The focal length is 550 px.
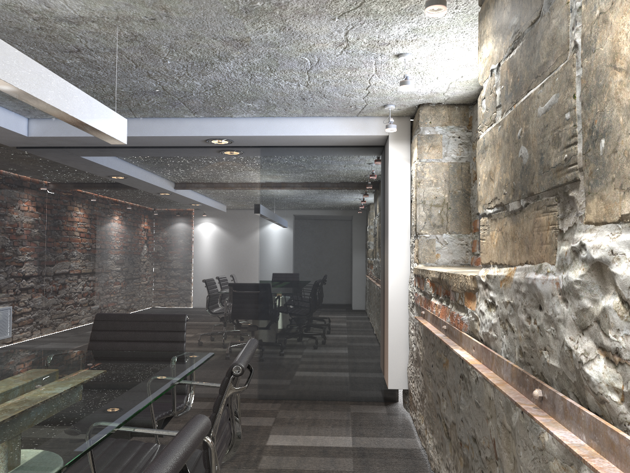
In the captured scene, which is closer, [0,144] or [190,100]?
[190,100]

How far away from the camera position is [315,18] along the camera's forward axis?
2.33 meters

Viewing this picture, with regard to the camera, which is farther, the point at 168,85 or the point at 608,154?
the point at 168,85

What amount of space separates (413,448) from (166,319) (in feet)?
5.41

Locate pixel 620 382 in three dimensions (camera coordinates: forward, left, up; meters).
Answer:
(0.93, -0.52, -0.25)

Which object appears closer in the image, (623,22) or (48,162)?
(623,22)

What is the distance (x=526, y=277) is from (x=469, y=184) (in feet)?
7.47

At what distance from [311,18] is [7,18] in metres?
1.32

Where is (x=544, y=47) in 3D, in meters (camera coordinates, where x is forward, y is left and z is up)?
(1.33, -0.56, 0.46)

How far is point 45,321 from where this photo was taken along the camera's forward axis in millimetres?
4449

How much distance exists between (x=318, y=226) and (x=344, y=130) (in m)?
0.81

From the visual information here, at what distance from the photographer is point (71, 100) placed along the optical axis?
194 cm

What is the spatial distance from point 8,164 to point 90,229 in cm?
88

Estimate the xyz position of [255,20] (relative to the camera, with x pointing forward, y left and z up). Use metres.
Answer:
(2.36, 0.26, 0.93)

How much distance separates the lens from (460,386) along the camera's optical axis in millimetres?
2193

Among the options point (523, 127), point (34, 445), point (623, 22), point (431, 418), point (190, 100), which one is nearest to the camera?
point (623, 22)

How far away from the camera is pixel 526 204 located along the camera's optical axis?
4.74 ft

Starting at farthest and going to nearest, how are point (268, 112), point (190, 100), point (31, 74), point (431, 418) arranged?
point (268, 112)
point (190, 100)
point (431, 418)
point (31, 74)

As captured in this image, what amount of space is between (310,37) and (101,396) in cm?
178

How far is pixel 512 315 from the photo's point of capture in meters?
1.54

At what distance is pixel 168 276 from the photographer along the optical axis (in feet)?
14.5

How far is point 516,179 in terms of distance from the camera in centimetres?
151

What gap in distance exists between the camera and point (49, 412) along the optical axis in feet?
4.81
